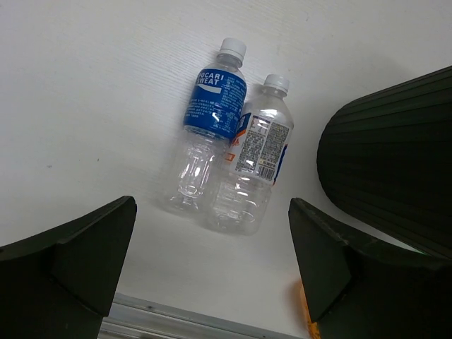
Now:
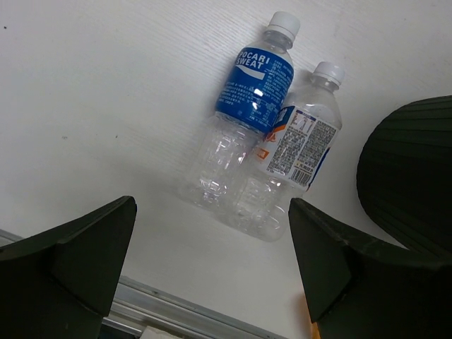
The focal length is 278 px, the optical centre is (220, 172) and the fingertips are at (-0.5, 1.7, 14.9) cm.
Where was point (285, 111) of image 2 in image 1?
[244, 118]
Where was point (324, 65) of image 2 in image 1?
[271, 77]
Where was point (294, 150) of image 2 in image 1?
[256, 149]
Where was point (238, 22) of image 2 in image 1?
[194, 50]
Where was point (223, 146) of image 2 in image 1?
[194, 155]
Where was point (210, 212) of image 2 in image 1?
[190, 219]
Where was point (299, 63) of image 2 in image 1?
[251, 79]
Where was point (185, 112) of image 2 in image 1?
[157, 131]
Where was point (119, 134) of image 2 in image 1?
[100, 157]
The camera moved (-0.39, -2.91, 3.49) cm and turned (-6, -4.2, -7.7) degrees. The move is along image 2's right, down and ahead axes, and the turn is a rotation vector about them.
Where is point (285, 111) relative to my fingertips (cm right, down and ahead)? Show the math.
Same point in image 1: (244, 118)
Lens distortion: small
With the camera's turn undone = (244, 118) rotated by (6, 4.2, 7.7) degrees = (275, 92)
Shift in y = 92 - 111 = -19 px
Pixels from centre = 92 - 172 = -80 px
Depth = (focal length × move down - pixels from centre × move ahead) / shift = (278 × (-2.91) - (-80) × 3.49) / (-19) = (-808.98 - (-279.2)) / (-19) = -529.78 / (-19) = 27.9 cm
Right of the camera = (x - centre x) × depth / focal length = (285 - 220) × 27.9 / 278 = 6.5 cm
Down from the camera = (y - centre y) × depth / focal length = (111 - 172) × 27.9 / 278 = -6.1 cm
Offset = (right, down, depth) - fingertips = (6.5, -6.1, 27.9) - (-0.5, 1.7, 14.9) = (7.0, -7.8, 13.0) cm
Would closing now pinch that exact spot? no
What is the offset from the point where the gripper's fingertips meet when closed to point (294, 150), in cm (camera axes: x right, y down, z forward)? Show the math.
Same point in image 1: (256, 149)
Lens distortion: small
With the camera's turn undone = (256, 149) rotated by (6, 4.2, 7.7) degrees = (282, 126)
Shift in y = 126 - 150 = -24 px
Pixels from centre = 126 - 172 = -46 px
Depth = (focal length × move down - pixels from centre × move ahead) / shift = (278 × (-2.91) - (-46) × 3.49) / (-24) = (-808.98 - (-160.54)) / (-24) = -648.44 / (-24) = 27.0 cm
Right of the camera = (x - centre x) × depth / focal length = (294 - 220) × 27.0 / 278 = 7.2 cm
Down from the camera = (y - centre y) × depth / focal length = (150 - 172) × 27.0 / 278 = -2.1 cm
Offset = (right, down, depth) - fingertips = (7.2, -2.1, 27.0) - (-0.5, 1.7, 14.9) = (7.7, -3.8, 12.1) cm
Would closing now pinch that exact spot? no
